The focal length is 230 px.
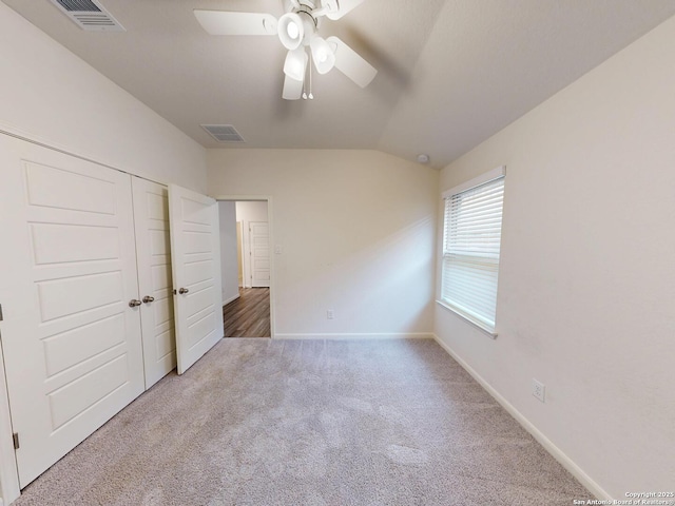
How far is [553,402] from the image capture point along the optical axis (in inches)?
57.0

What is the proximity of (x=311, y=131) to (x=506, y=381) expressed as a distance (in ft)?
9.67

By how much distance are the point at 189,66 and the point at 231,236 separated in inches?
153

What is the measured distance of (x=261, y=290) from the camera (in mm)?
6219

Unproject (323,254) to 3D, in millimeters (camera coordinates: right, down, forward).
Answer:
(-191, 21, 3027)

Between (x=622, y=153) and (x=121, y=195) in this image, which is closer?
(x=622, y=153)

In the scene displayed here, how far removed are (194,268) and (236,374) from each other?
1.22 m

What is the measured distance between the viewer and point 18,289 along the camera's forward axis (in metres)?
1.21

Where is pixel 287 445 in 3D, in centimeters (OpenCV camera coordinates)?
(-33, 128, 151)

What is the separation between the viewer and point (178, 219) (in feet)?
7.39

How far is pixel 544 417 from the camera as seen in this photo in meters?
1.50

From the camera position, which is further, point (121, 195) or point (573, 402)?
point (121, 195)

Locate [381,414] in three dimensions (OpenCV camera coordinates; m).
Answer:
(0.34, 1.27, 1.78)

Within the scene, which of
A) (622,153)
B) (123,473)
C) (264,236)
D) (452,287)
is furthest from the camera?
(264,236)

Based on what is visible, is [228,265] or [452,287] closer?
[452,287]

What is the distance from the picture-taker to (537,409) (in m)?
1.56

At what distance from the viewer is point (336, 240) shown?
9.90 feet

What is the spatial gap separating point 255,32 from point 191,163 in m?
2.03

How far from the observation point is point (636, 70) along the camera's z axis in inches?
40.8

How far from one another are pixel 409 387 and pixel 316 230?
2025 millimetres

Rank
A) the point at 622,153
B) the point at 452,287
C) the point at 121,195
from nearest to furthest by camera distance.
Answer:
the point at 622,153, the point at 121,195, the point at 452,287

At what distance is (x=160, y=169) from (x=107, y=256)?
0.99m

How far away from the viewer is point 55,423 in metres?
1.38
